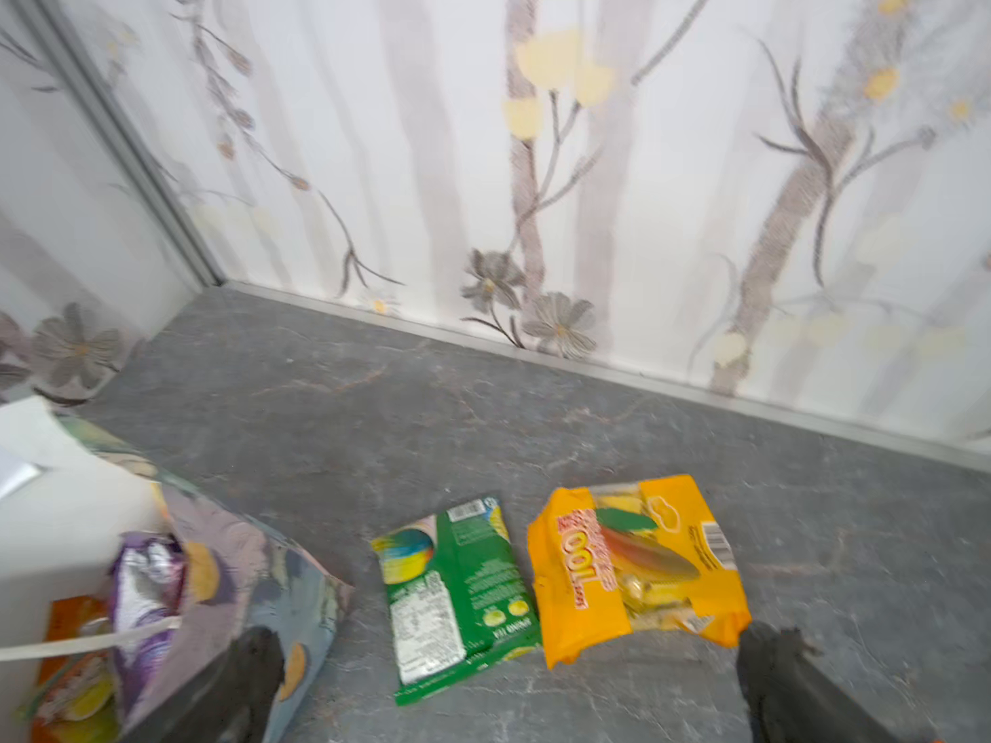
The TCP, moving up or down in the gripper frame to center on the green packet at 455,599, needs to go 255 mm down.
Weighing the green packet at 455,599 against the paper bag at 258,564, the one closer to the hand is the paper bag.
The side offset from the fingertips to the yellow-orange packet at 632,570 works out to 106 mm right.
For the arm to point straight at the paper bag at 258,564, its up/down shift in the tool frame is 124 mm down.
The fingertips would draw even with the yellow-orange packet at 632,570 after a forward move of 208 mm.
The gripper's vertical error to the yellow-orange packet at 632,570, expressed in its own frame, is 200 mm down.
